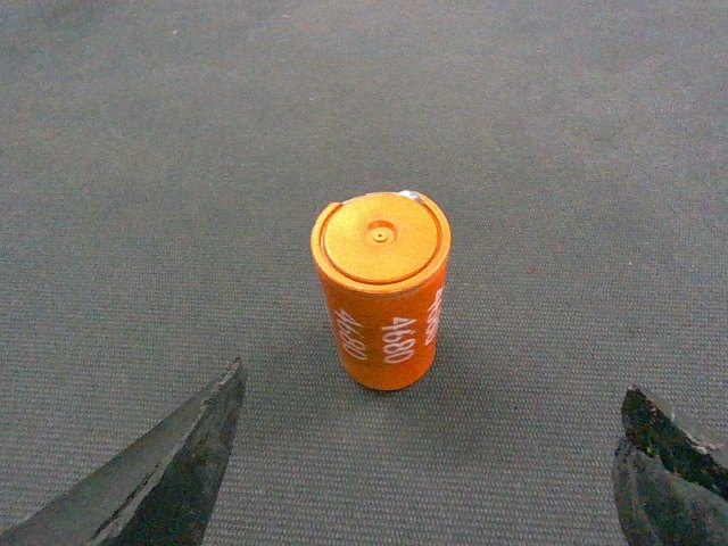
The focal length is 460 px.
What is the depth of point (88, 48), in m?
0.423
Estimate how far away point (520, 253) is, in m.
0.249
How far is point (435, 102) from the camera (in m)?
0.343
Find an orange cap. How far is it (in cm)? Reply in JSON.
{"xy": [381, 290], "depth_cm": 14.1}
